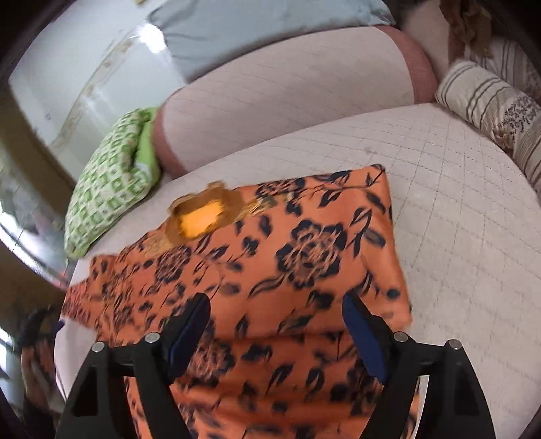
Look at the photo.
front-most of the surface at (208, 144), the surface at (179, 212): the surface at (179, 212)
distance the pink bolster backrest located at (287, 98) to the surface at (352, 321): 42 centimeters
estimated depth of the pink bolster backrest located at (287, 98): 36 centimeters
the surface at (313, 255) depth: 19 centimeters
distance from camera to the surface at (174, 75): 47 centimeters
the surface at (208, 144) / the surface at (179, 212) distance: 20 centimeters
